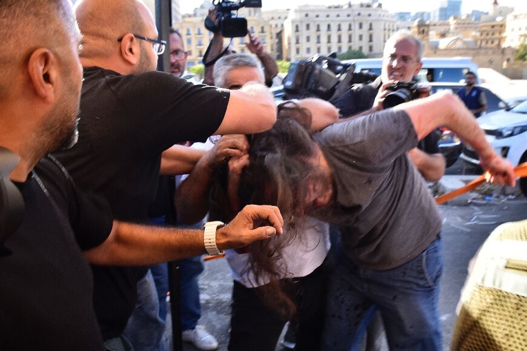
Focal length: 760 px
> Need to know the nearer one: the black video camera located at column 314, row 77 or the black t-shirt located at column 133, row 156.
the black t-shirt
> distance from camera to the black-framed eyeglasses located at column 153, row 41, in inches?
approx. 101.2 inches
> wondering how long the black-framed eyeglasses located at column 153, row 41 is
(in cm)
approx. 15.6 centimetres
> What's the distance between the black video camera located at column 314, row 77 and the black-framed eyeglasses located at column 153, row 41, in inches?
approx. 41.3 inches
